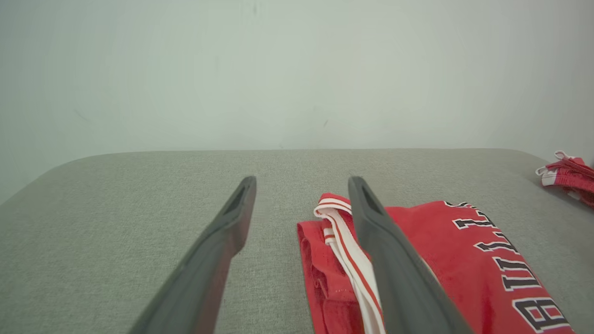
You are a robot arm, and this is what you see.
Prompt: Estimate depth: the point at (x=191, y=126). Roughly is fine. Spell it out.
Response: Fifty-five centimetres.

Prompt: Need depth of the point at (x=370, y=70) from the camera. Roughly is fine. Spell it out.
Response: Fifty-six centimetres.

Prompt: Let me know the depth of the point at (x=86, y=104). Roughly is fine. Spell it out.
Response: Forty-nine centimetres.

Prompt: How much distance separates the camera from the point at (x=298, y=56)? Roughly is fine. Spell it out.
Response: Fifty-two centimetres.

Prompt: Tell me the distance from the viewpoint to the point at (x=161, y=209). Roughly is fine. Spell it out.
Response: Twenty-seven centimetres.

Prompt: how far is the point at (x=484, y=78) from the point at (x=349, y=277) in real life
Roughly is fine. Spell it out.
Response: Seventy-four centimetres.

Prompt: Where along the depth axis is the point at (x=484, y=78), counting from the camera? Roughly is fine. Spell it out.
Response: Sixty-three centimetres.

